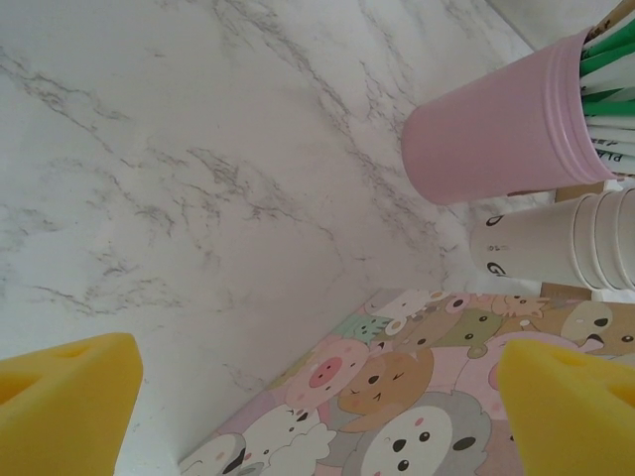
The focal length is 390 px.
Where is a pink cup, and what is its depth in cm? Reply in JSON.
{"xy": [506, 134], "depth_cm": 28.8}
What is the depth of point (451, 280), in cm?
40.1
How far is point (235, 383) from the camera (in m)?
0.274
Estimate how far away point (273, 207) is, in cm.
29.8
